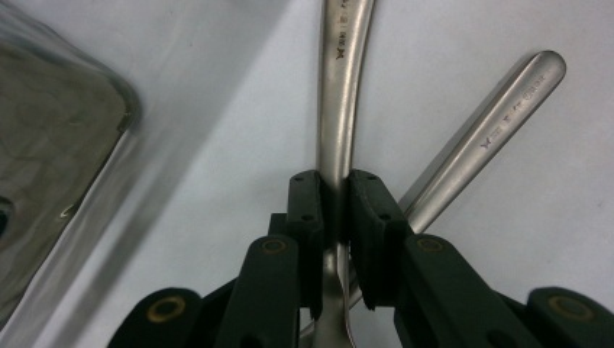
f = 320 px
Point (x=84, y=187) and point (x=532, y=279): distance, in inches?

6.2

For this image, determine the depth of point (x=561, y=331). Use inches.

1.8

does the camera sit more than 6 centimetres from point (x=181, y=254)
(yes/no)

yes

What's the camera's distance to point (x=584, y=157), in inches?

4.2

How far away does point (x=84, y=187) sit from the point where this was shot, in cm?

10.2

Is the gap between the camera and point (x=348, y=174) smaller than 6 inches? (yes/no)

yes

